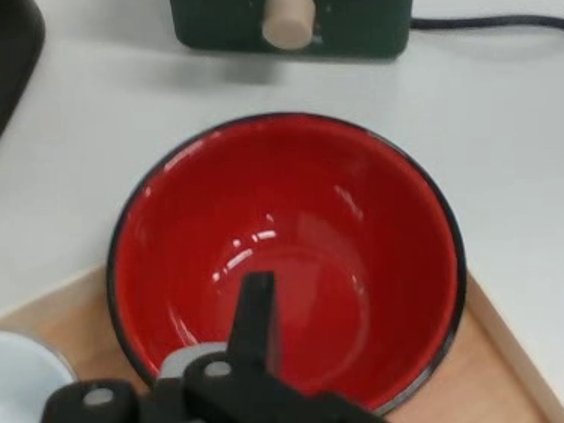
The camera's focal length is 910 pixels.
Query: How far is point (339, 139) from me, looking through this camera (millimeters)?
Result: 429 mm.
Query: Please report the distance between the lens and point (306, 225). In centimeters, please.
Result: 45.7 cm.
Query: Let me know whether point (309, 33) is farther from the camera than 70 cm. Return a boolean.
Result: False
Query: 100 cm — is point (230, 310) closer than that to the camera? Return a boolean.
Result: True
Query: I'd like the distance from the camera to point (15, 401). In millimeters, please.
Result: 382 mm.
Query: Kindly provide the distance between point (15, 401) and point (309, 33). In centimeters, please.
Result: 23.1 cm.
